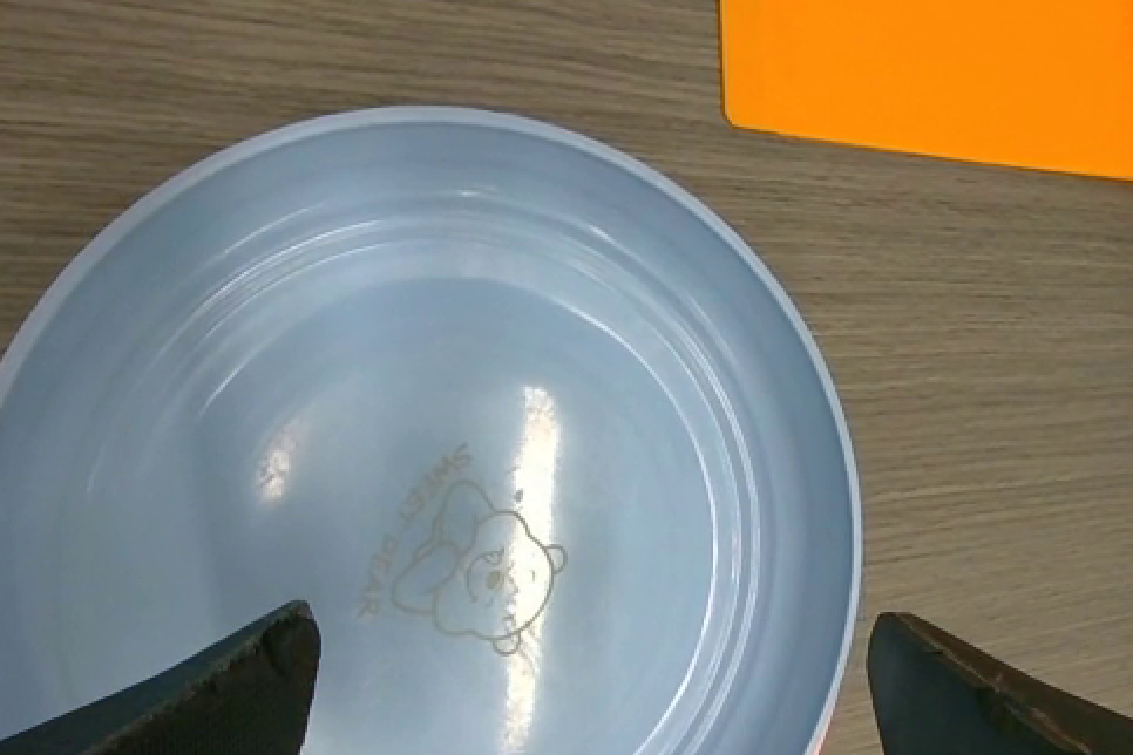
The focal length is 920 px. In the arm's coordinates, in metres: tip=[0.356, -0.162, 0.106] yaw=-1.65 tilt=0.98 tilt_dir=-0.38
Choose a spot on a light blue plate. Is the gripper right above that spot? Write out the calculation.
Light blue plate: at (439, 378)
Going straight down, the gripper lands at: (460, 599)
Gap right in the picture ≈ -0.008 m
Gap up in the picture ≈ 0.053 m
Picture right, in the arm's axes = (cos(yaw), sin(yaw)) = (cos(-1.65), sin(-1.65)) = (-0.079, -0.997)
Picture up, in the arm's axes = (-sin(yaw), cos(yaw)) = (0.997, -0.079)
Move = gap right × picture right + gap up × picture up = -0.008 × (-0.079, -0.997) + 0.053 × (0.997, -0.079) = (0.053, 0.004) m
Goal = tip + move = (0.356, -0.162) + (0.053, 0.004) = (0.409, -0.158) m
Distance to move = √(0.053² + 0.004²) = 0.053 m
Lined up (within 0.02 m)? 0.053 ≥ 0.02, so no
